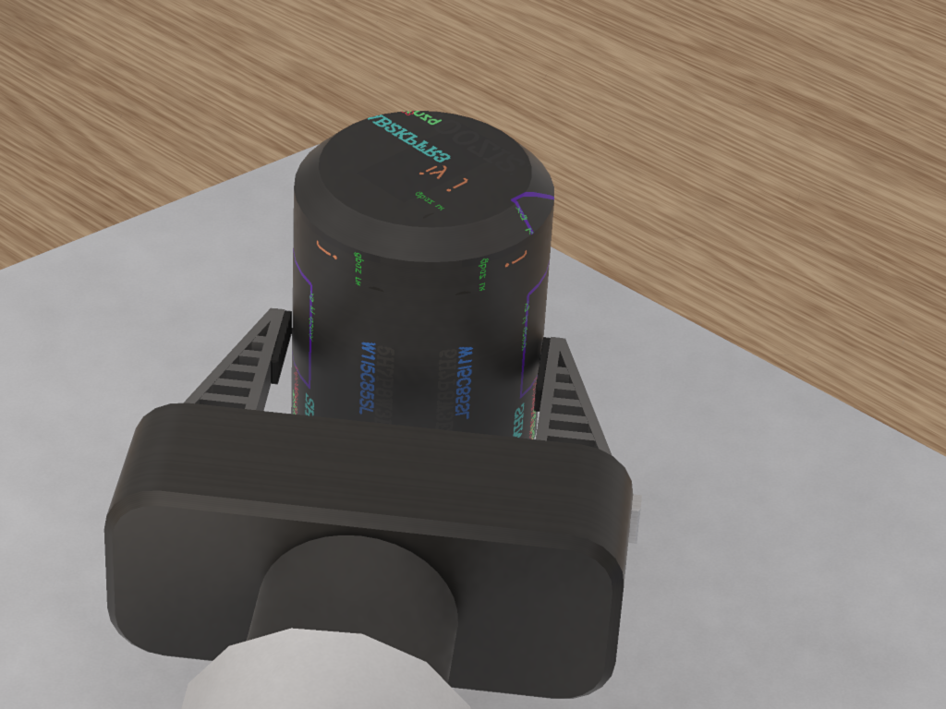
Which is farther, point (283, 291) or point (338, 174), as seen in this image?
point (283, 291)

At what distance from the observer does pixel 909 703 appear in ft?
2.589

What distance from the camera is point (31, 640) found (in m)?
0.800

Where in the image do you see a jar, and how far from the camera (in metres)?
(420, 275), 0.678 metres

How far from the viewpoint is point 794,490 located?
87.8 cm

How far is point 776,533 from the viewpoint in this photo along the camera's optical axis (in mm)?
858

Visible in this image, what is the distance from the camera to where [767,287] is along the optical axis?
8.938 ft

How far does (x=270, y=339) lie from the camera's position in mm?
714

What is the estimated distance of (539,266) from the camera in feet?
2.289

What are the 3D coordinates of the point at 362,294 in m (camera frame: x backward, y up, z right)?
(-0.685, 0.014, -0.027)

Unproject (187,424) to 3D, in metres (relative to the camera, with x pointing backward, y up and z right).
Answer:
(-0.651, -0.016, -0.066)

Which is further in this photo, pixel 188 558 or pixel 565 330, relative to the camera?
pixel 565 330

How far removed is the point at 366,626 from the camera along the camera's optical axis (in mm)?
603

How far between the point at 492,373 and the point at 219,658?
0.139m

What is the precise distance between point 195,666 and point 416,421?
13.0cm

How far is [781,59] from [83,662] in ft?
8.024

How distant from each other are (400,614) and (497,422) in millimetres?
113

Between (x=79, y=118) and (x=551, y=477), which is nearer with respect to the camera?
(x=551, y=477)
